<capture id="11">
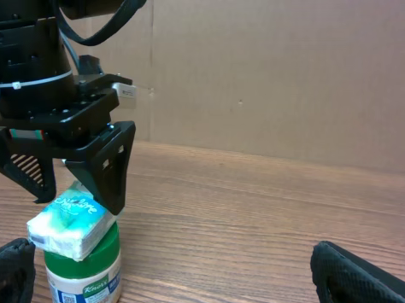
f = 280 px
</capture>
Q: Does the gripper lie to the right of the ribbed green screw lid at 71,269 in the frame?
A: yes
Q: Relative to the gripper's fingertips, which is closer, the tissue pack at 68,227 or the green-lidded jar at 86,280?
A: tissue pack
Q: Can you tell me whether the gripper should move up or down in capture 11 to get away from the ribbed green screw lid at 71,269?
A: up
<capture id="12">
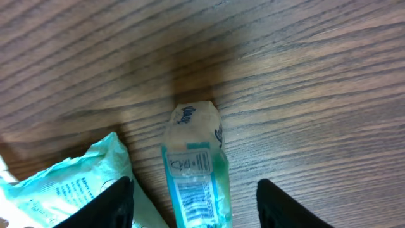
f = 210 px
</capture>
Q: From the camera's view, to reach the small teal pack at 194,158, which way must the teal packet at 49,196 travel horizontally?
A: right
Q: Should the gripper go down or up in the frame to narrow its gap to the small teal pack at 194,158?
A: up
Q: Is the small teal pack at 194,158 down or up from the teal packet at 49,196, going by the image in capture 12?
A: up
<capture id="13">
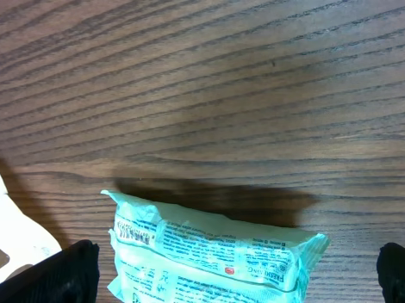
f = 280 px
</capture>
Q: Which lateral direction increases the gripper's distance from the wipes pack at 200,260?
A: right
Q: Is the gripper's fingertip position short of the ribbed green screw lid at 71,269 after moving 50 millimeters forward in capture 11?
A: yes
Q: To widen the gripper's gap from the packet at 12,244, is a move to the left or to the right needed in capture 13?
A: right
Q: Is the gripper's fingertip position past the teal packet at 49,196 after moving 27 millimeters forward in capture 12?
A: yes
